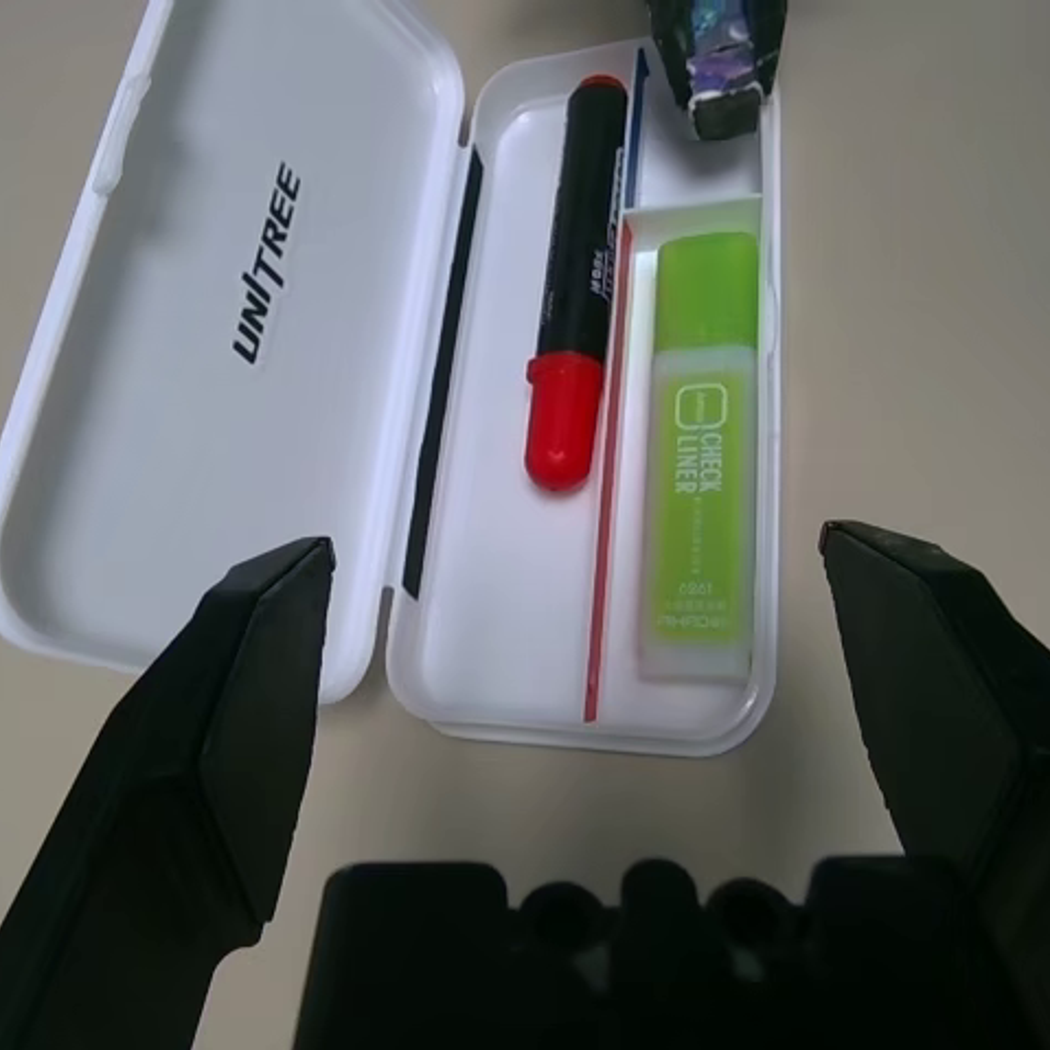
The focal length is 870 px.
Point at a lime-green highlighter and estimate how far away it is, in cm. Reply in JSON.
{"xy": [702, 443], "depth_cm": 20.0}
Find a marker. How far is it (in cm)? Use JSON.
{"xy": [571, 349], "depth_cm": 21.6}
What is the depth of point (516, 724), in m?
0.189
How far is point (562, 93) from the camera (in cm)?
26.2
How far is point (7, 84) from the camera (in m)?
0.362
